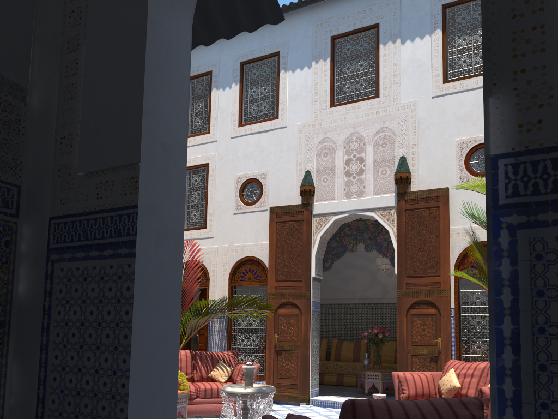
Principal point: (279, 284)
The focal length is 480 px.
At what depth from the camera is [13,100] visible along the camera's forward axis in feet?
4.53

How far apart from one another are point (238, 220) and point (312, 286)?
1459 millimetres

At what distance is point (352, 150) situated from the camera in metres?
5.92

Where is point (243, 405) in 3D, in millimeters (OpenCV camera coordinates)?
(-256, 877, 3474)

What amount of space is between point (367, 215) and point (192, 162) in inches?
112

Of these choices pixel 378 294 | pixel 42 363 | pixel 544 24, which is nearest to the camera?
pixel 544 24

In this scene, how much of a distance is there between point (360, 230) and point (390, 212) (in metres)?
0.54

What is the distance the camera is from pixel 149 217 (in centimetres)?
100

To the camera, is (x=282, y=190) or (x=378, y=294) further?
(x=378, y=294)

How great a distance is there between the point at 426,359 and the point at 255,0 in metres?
4.22

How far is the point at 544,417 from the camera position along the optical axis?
736mm

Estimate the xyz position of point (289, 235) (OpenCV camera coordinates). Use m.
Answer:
(0.13, -0.63, 6.11)

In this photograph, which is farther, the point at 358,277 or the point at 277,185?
the point at 358,277

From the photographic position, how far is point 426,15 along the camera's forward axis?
5.65 meters

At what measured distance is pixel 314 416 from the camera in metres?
5.12

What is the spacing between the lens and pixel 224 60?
699 cm

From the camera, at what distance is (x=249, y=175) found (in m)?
6.58

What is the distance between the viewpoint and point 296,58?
6.43 meters

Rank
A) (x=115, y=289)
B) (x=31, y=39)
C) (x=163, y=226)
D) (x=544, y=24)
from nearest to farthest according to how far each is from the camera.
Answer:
(x=544, y=24) → (x=163, y=226) → (x=115, y=289) → (x=31, y=39)

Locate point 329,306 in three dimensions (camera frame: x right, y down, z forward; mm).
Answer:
(888, 371, 8319)

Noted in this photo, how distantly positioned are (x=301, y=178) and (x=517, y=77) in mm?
5508

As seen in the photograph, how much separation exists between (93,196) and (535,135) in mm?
1016

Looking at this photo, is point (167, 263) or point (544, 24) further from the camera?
point (167, 263)
